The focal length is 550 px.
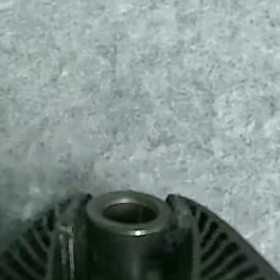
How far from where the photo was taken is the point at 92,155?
0.599ft

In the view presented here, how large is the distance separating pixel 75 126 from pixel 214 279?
99 millimetres

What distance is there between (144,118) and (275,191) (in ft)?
0.162

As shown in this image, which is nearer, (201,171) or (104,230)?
(104,230)

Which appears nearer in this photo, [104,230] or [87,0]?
[104,230]

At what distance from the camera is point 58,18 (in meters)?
0.208

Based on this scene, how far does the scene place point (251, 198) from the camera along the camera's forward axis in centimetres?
17.5

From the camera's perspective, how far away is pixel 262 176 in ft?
0.586

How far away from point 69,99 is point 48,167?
0.085ft

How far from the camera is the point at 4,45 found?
203 mm

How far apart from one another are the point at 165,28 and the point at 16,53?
56 millimetres

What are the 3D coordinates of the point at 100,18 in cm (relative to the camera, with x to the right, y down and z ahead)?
(-1.5, -4.6, 20.8)

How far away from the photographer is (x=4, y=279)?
0.096 m

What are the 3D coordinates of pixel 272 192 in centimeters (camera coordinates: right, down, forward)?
(4.2, 1.7, 17.6)

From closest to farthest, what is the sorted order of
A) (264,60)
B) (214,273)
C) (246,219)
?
(214,273), (246,219), (264,60)

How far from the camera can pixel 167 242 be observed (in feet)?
0.376

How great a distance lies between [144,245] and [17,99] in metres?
0.099

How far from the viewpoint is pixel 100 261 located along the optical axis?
4.39 inches

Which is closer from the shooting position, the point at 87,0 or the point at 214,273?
the point at 214,273

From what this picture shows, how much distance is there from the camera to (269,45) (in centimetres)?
20.1

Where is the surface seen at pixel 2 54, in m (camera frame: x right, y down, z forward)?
(-0.050, -0.031, 0.201)

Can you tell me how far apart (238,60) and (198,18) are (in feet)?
0.077

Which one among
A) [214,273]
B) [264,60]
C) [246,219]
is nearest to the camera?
[214,273]
